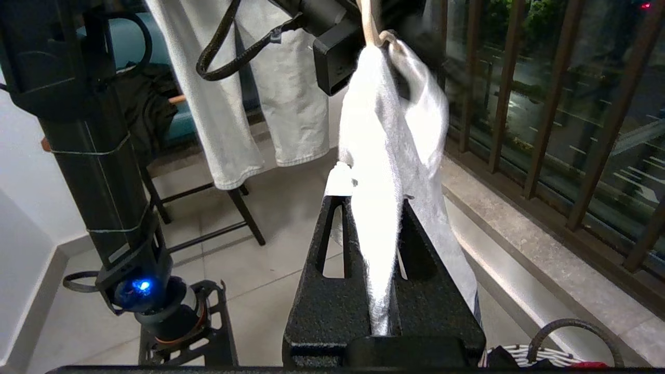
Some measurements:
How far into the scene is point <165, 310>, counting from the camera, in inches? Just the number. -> 20.3
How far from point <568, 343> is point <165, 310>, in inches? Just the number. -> 34.1
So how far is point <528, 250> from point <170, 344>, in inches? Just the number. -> 30.5
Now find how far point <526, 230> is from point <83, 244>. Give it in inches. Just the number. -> 70.5
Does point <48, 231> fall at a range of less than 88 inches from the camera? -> Yep
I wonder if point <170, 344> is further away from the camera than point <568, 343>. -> Nope
